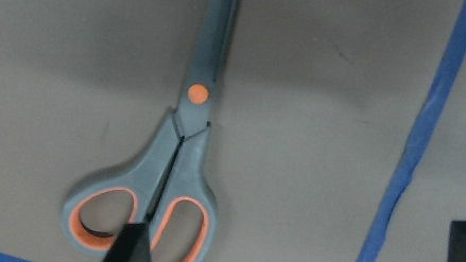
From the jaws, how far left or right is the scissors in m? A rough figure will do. Left 0.06 metres
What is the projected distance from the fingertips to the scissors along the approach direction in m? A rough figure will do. Approximately 0.09 metres
